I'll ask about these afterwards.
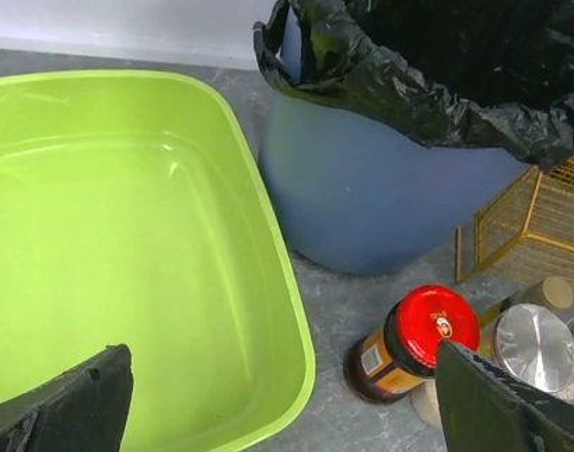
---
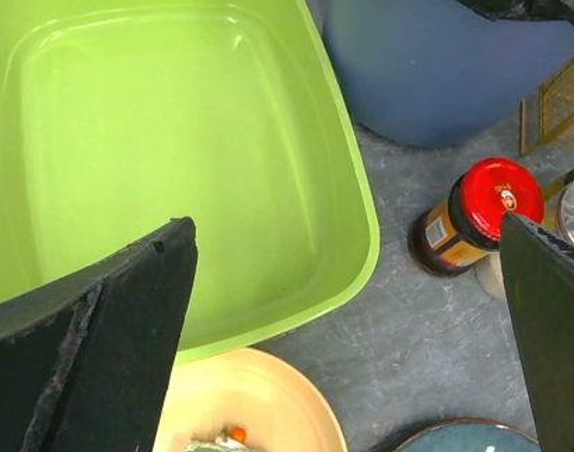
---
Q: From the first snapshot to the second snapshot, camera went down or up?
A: Down
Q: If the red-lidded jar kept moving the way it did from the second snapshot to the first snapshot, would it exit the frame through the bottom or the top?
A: The bottom
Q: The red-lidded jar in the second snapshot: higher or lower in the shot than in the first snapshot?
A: Higher
